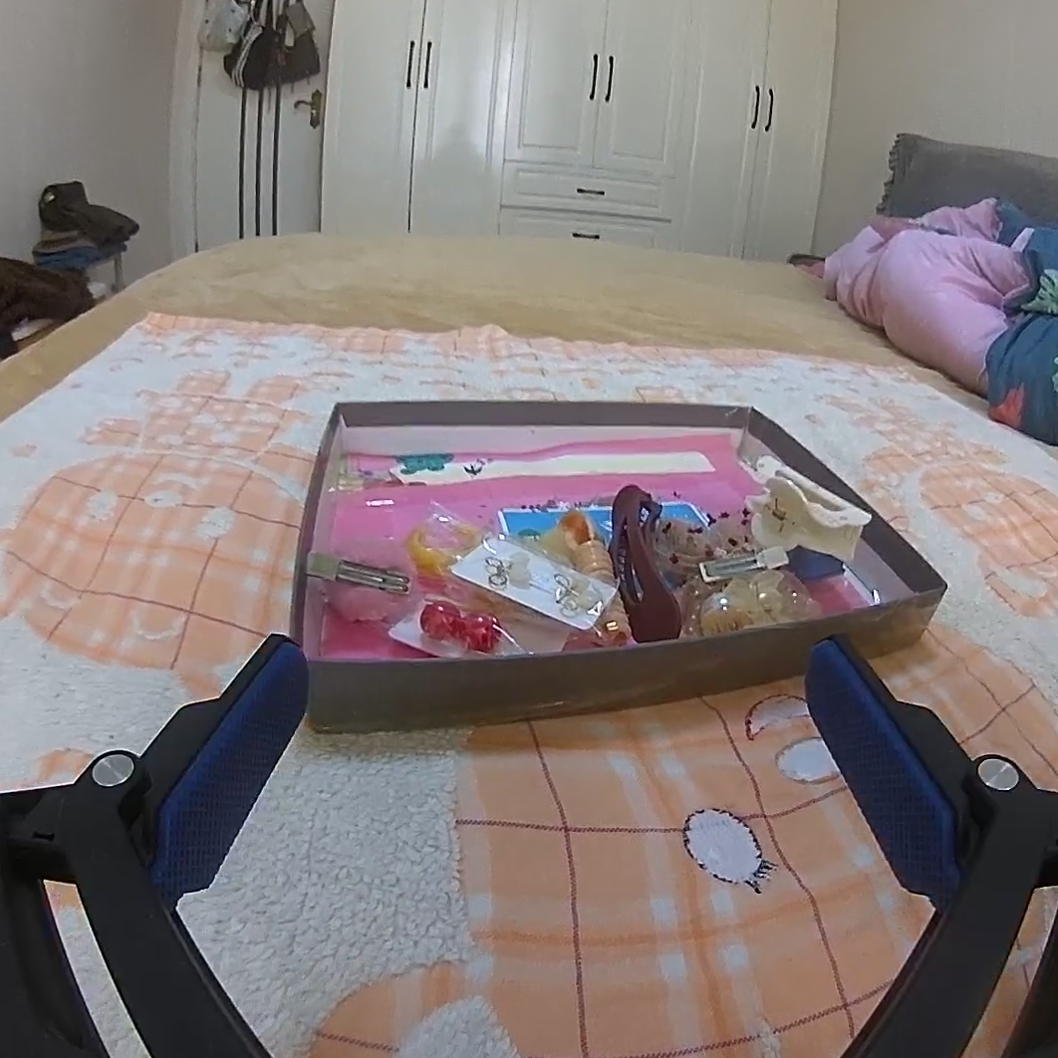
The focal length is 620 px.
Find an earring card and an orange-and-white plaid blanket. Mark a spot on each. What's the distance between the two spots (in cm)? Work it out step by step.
Earring card: pixel (545, 587), depth ~ 25.3 cm
Orange-and-white plaid blanket: pixel (655, 888), depth ~ 15.8 cm
Difference across the image ~ 8.9 cm
Depth difference = 25.3 - 15.8 = 9.5 cm
Straight-line distance = sqrt(difference across the image**2 + depth difference**2) = sqrt(8.9**2 + 9.5**2) = 13.0 cm
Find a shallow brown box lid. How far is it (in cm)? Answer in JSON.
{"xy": [395, 696], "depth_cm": 20.0}
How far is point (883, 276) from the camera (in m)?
0.936
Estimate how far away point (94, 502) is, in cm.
30.0
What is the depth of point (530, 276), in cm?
106.6
